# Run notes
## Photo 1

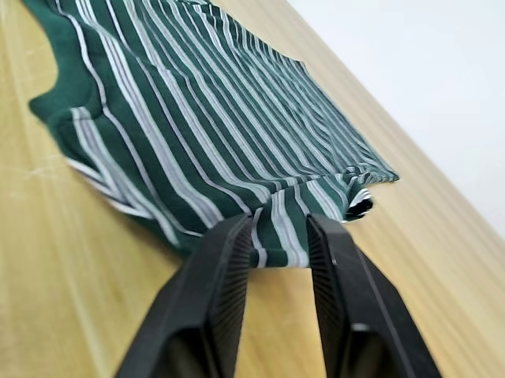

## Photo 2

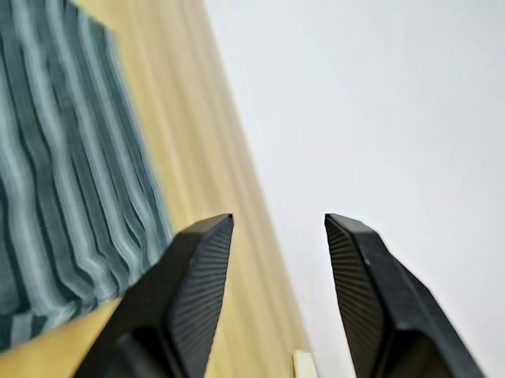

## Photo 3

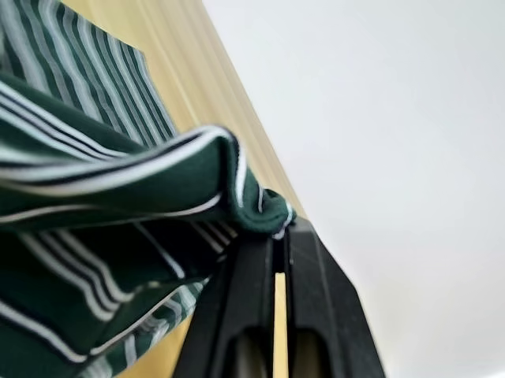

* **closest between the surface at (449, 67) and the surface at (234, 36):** The surface at (449, 67).
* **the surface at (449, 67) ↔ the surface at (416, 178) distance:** 9 in.
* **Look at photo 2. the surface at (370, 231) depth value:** 3 in.
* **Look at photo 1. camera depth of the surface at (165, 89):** 8 in.
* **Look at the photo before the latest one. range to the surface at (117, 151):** 9 in.
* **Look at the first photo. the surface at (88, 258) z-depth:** 4 in.
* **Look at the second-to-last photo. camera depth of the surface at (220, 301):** 3 in.
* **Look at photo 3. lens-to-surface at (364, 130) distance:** 23 in.
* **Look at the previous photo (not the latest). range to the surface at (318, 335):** 24 in.
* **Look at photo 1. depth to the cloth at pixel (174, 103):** 8 in.
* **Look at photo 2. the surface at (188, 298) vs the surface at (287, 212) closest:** The surface at (188, 298).
